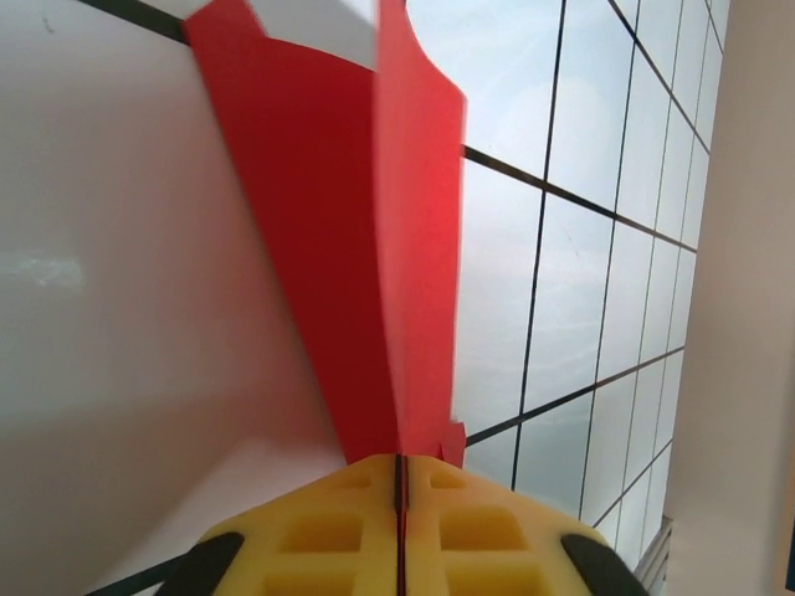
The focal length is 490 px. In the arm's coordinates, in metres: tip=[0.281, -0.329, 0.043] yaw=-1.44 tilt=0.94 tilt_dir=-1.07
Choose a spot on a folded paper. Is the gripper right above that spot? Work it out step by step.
Folded paper: at (360, 236)
Spot straight below the gripper: (288, 434)
Gap right in the image ≈ 0.015 m
Gap up in the image ≈ 0.045 m
Image right, in the arm's axes = (cos(yaw), sin(yaw)) = (cos(-1.44), sin(-1.44)) = (0.130, -0.991)
Image up, in the arm's axes = (-sin(yaw), cos(yaw)) = (0.991, 0.130)
Move = gap right × image right + gap up × image up = 0.015 × (0.130, -0.991) + 0.045 × (0.991, 0.130) = (0.047, -0.009) m
New position = tip + move = (0.281, -0.329) + (0.047, -0.009) = (0.328, -0.338) m
Length of the move = √(0.047² + (-0.009)²) = 0.048 m
Lined up (within 0.02 m)? 0.048 ≥ 0.02, so no
